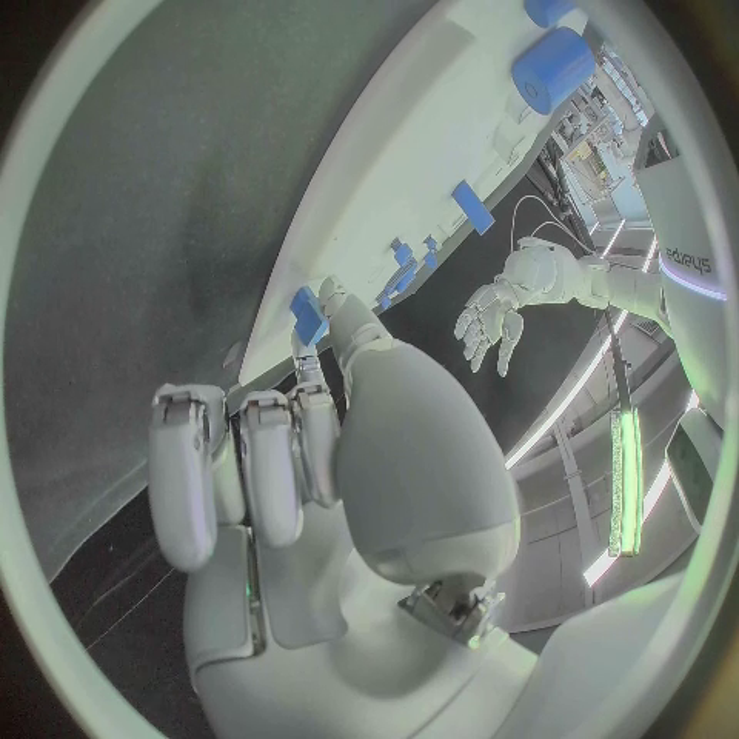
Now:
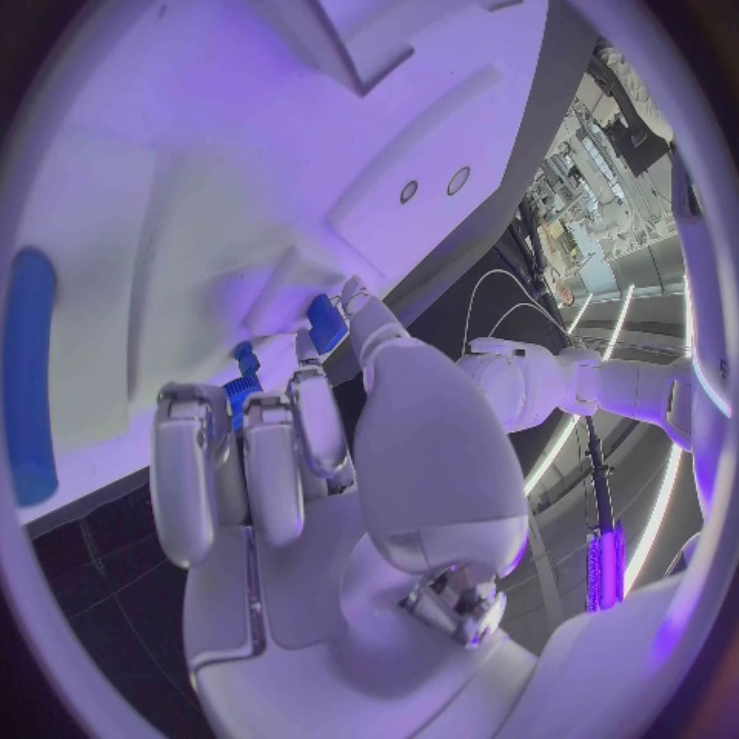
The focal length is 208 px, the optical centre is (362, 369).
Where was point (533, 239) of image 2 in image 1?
[556, 166]
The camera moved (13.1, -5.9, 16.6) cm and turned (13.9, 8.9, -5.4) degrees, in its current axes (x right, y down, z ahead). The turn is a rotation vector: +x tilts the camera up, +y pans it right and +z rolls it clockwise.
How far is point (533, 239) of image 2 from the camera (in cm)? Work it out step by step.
Same point in image 1: (556, 166)
Lens distortion: too large to triangulate
Depth ~ 46.3 cm
